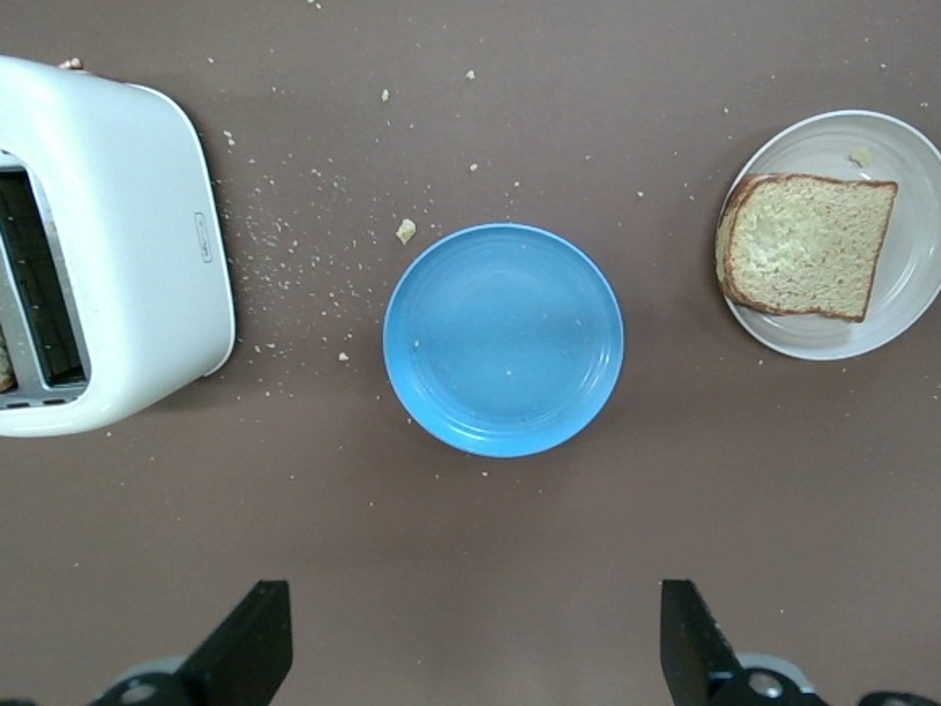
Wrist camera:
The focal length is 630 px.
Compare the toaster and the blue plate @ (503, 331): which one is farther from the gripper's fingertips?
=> blue plate
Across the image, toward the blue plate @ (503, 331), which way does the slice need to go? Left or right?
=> left
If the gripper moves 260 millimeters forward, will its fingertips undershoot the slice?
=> yes
